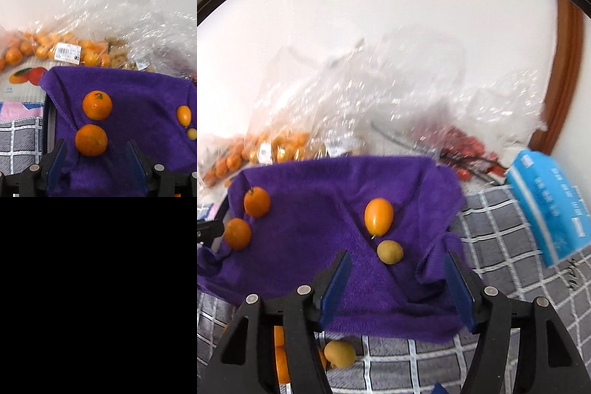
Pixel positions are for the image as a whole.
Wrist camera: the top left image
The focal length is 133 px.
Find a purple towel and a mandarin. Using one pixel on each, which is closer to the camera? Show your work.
Purple towel: at (142, 92), depth ≈ 24.9 cm
Mandarin: at (91, 140), depth ≈ 15.5 cm
Comparison: 15.5 < 24.9
Answer: mandarin
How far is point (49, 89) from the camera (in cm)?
18.0
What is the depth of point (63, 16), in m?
0.205
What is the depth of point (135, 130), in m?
0.206
